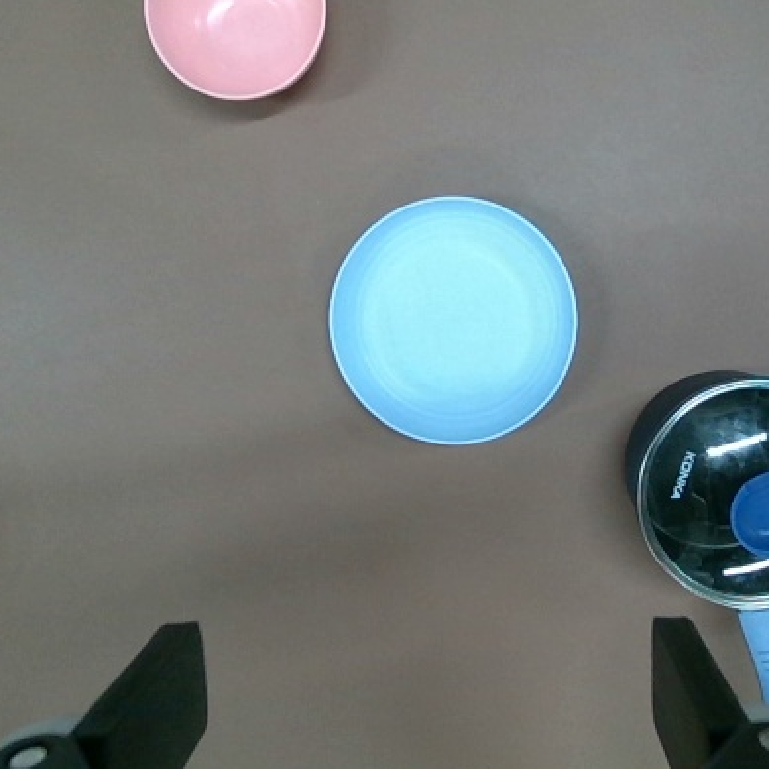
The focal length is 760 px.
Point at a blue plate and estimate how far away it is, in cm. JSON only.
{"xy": [453, 319], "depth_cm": 63.1}
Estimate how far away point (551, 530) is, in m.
0.653
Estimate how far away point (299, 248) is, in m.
0.635
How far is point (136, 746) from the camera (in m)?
0.120
